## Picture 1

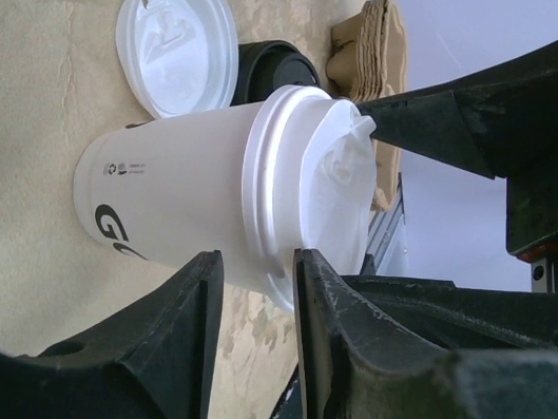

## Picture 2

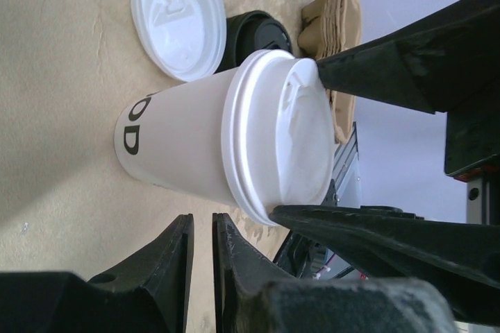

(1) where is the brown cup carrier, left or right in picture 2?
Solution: right
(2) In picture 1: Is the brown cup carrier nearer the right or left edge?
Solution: right
